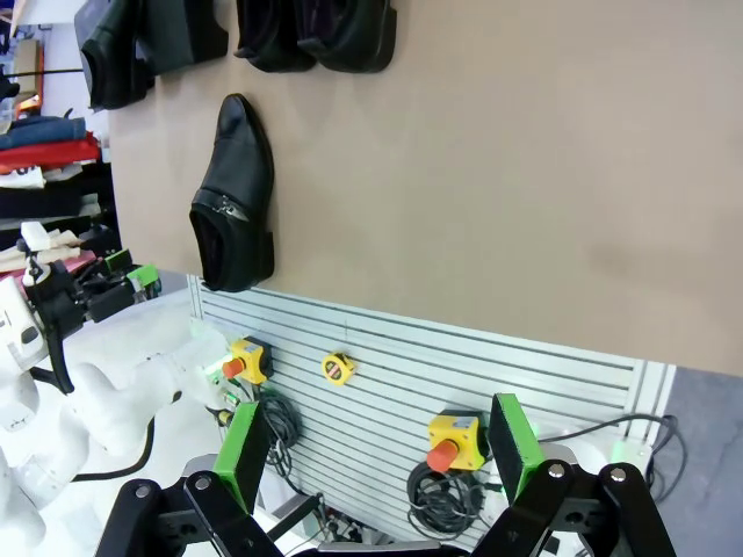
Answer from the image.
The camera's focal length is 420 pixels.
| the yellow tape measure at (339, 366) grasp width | 5.7 cm |
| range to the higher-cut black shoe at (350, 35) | 34.4 cm |
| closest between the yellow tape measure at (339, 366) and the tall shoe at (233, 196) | the tall shoe |
